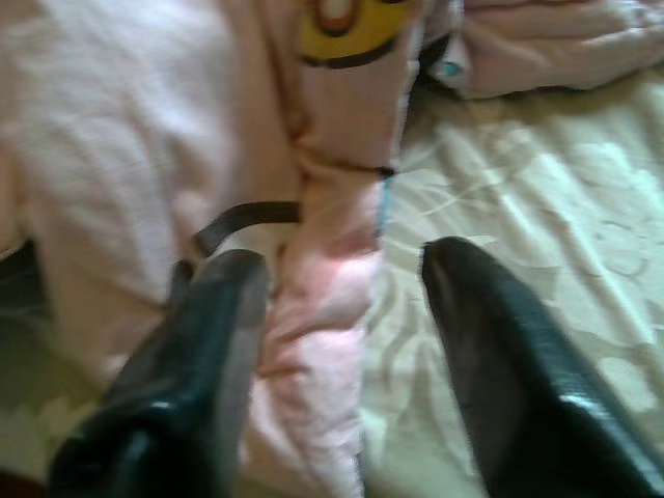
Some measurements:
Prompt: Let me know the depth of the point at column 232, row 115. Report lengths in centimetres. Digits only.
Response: 16.1

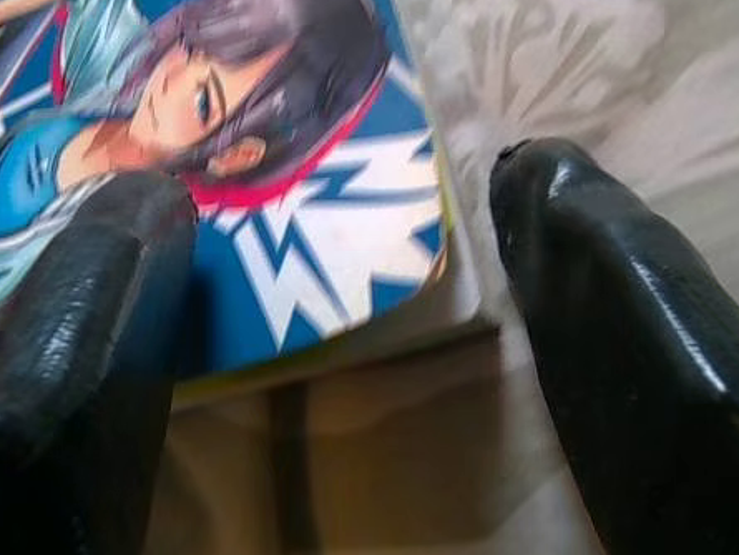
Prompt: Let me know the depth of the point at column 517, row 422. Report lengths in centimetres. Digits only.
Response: 9.2

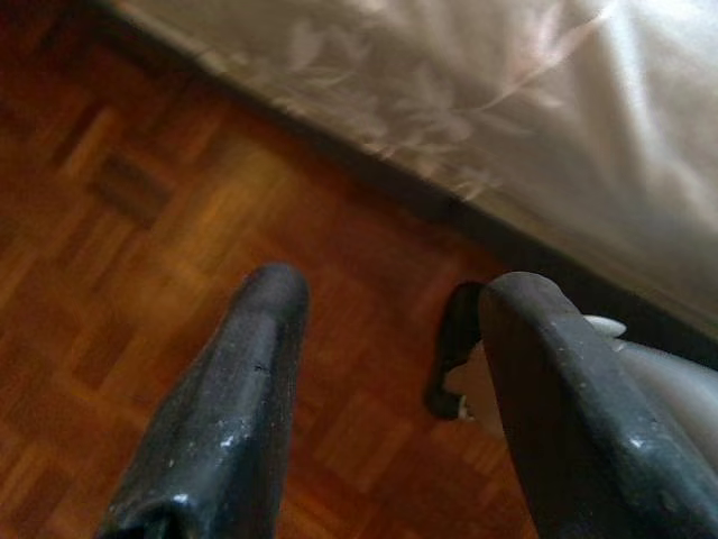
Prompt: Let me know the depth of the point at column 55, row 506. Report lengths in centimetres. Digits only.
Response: 73.2

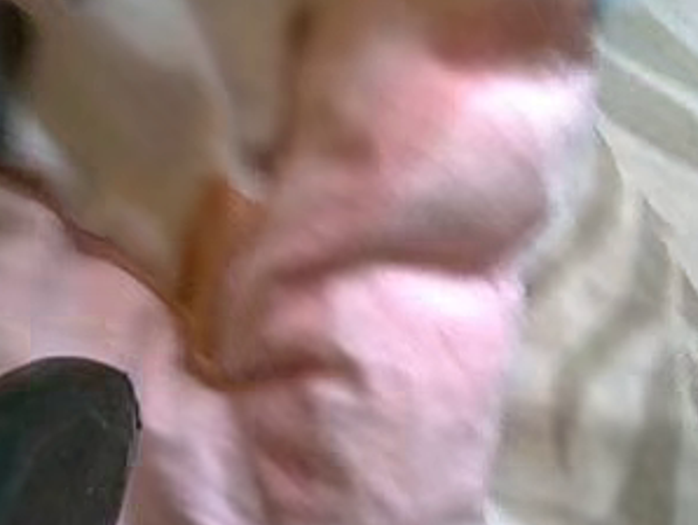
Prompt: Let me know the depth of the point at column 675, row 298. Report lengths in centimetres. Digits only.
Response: 15.4

